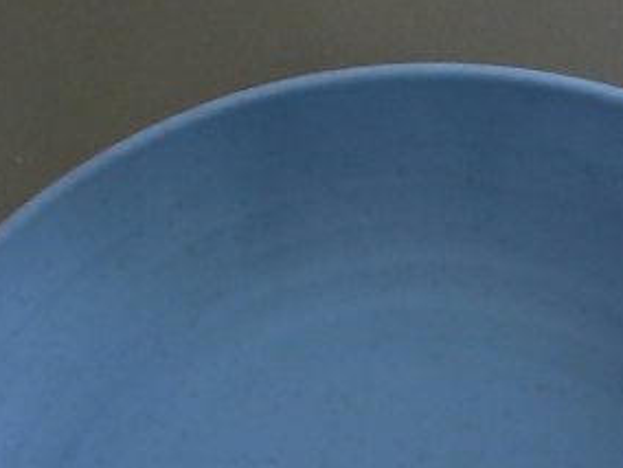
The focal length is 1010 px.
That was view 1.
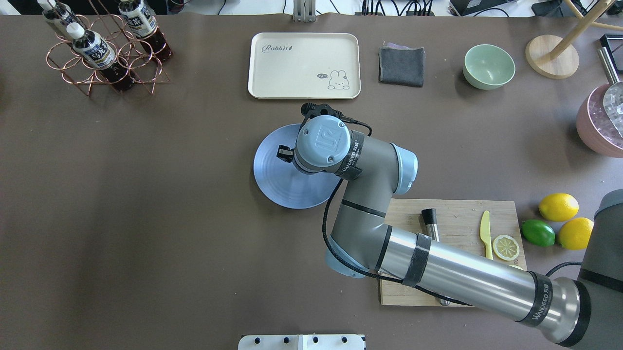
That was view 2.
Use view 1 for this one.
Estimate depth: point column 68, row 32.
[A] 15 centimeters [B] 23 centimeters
[B]
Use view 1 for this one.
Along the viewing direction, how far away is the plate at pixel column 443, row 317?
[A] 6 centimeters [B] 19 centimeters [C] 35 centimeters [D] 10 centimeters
[B]
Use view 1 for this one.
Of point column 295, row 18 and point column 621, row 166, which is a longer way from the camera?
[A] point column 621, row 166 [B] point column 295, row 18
[B]
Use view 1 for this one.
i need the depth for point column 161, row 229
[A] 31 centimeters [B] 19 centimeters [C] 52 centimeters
[B]
